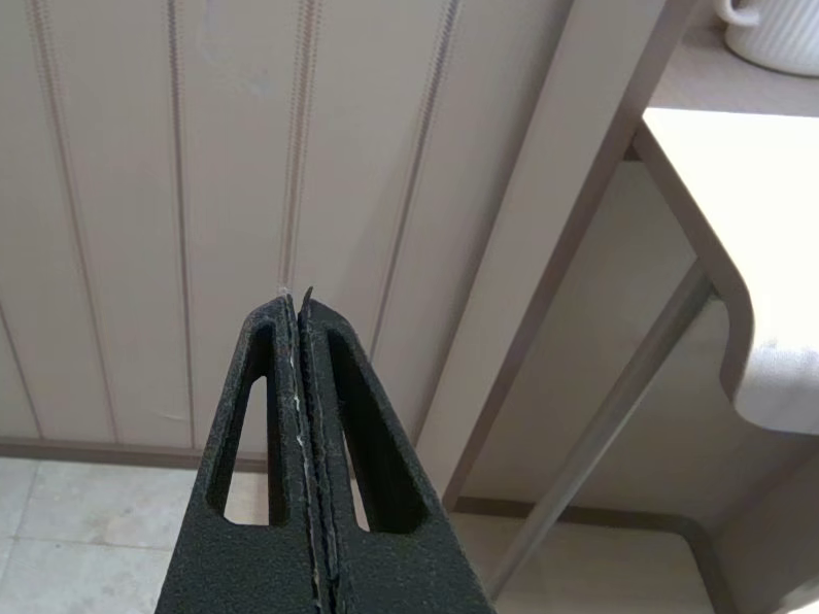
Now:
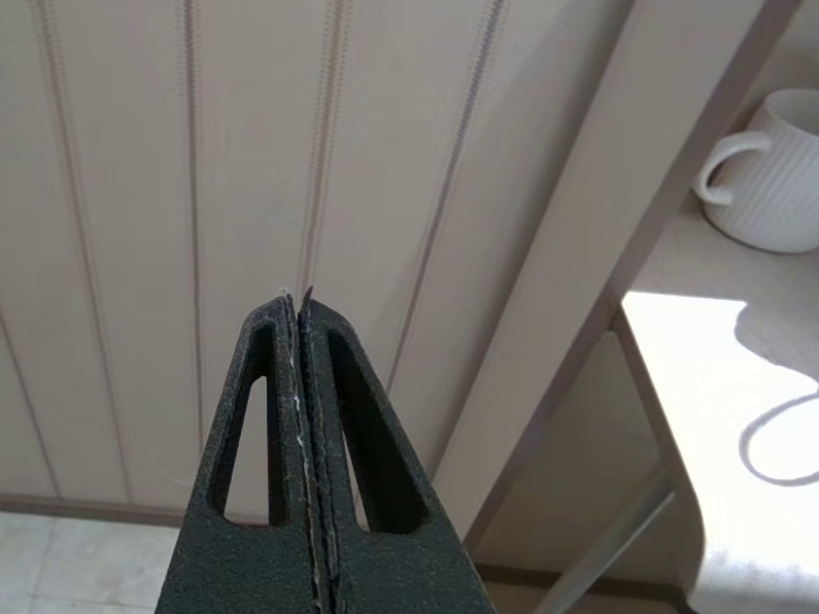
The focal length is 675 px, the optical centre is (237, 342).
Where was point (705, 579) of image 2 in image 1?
[752, 371]
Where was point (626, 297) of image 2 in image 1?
[647, 112]
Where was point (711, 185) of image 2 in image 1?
[737, 4]
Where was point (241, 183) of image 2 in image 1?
[224, 50]
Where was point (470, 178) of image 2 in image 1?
[469, 36]
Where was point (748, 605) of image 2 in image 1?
[801, 404]
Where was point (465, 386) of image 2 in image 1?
[465, 291]
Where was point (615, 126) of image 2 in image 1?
out of view
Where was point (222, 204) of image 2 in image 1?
[204, 76]
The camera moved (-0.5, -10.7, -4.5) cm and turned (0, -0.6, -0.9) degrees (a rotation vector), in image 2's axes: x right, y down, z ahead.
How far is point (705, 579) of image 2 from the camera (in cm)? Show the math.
In image 1: (752, 371)
Lens distortion: small
Corrected for the turn = (752, 371) rotated by (0, 0.6, 0.9) degrees = (763, 379)
Shift in y = 379 − 579 = -200 px
Pixels from centre = 379 − 342 = 37 px
Depth = (focal length × move down − pixels from centre × move ahead) / shift = (675 × (-10.7) − 37 × (-4.5)) / (-200) = (-7222.5 − (-166.5)) / (-200) = -7056 / (-200) = 35.3 cm
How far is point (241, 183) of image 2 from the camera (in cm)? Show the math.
In image 1: (224, 50)
Lens distortion: small
Corrected for the turn = (224, 50) rotated by (0, 0.6, 0.9) degrees = (236, 50)
Shift in y = 50 − 183 = -133 px
Pixels from centre = 50 − 342 = -292 px
Depth = (focal length × move down − pixels from centre × move ahead) / shift = (675 × (-10.7) − (-292) × (-4.5)) / (-133) = (-7222.5 − 1314) / (-133) = -8536.5 / (-133) = 64.2 cm
